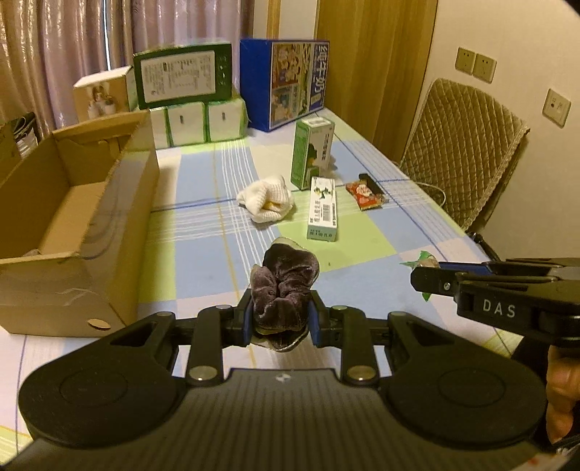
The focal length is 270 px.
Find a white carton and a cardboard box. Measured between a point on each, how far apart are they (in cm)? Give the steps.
White carton: at (323, 195), depth ≈ 41.0 cm
Cardboard box: at (75, 203), depth ≈ 39.1 cm
Gap across the image ≈ 44.4 cm
Depth gap = 41.0 - 39.1 = 1.9 cm
Distance = √(gap across the image² + depth gap²) = √(44.4² + 1.9²) = 44.4 cm
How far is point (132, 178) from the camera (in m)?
0.299
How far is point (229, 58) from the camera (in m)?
0.462
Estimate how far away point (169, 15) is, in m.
1.004
